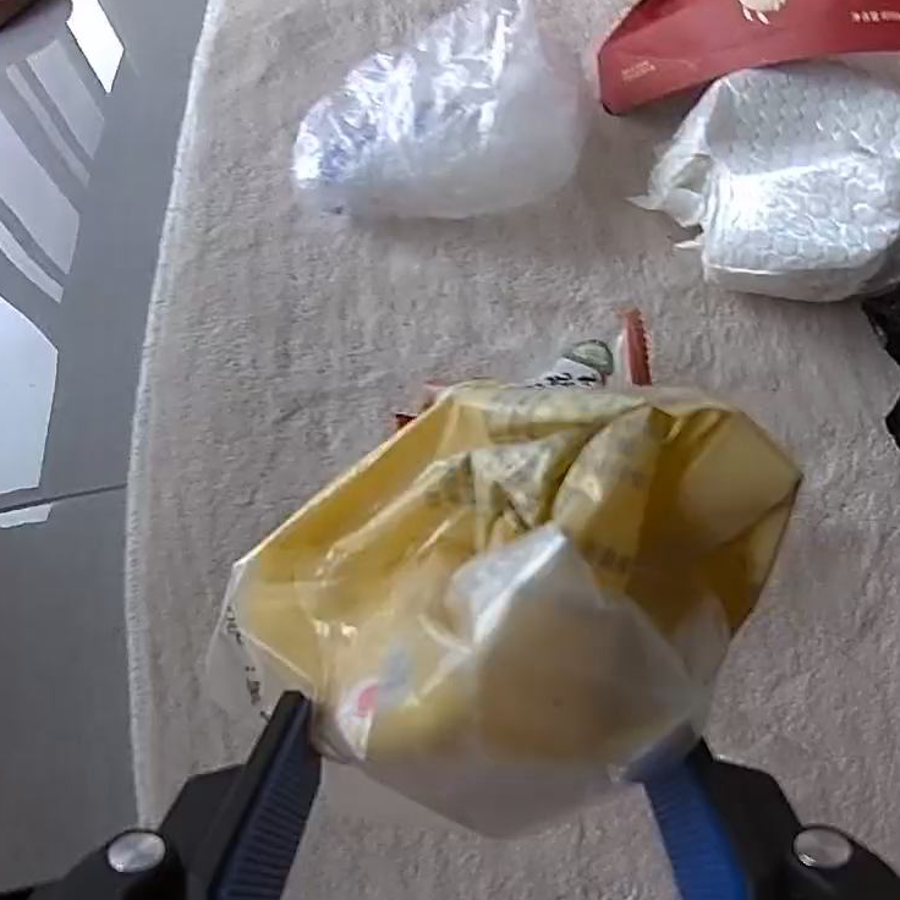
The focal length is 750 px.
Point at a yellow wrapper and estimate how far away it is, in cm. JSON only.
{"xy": [506, 607], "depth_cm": 7.6}
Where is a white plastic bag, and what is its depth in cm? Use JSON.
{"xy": [465, 121], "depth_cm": 23.9}
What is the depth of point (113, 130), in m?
0.334
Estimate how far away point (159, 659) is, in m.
0.246
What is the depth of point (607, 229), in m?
0.283
